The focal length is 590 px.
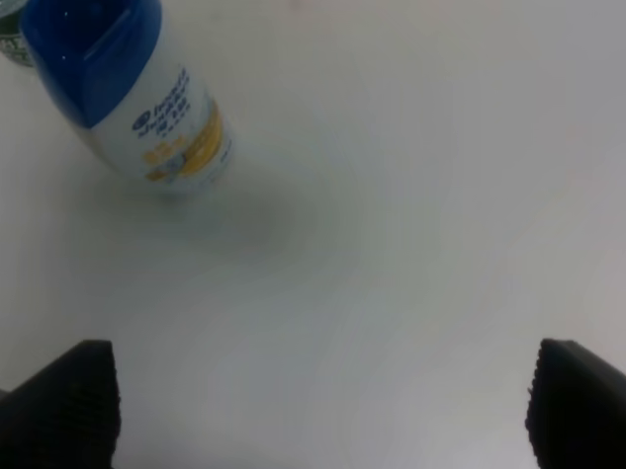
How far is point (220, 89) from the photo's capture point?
35.7 centimetres

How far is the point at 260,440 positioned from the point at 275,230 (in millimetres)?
114

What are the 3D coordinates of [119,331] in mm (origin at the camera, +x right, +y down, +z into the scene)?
(-107, 54, 331)

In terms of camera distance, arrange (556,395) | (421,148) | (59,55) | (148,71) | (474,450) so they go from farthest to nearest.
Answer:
(421,148) > (474,450) > (148,71) > (59,55) > (556,395)

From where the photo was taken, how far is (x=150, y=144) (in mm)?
245

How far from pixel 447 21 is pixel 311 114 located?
0.330 ft

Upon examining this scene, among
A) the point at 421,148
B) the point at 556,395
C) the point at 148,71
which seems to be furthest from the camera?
the point at 421,148

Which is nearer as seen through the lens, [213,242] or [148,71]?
[148,71]

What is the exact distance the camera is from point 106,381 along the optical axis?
0.368 ft

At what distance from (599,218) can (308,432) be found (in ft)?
0.654

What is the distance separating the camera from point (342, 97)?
354 mm

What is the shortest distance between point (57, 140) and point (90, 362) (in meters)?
0.285

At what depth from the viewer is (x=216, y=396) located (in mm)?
322

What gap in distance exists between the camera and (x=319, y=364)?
32.3 centimetres

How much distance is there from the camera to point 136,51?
19.6cm

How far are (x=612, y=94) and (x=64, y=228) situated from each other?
32.6 cm

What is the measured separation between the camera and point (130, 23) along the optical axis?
0.187 metres

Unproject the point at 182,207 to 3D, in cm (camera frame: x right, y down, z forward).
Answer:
(-7.5, -1.5, 34.3)

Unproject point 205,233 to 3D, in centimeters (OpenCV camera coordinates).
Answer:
(-6.2, -0.1, 34.0)

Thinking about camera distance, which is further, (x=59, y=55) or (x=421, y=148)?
(x=421, y=148)

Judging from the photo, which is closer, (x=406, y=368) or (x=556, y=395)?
(x=556, y=395)

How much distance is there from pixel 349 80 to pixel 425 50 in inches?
1.93

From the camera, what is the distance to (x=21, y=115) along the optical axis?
1.175 feet
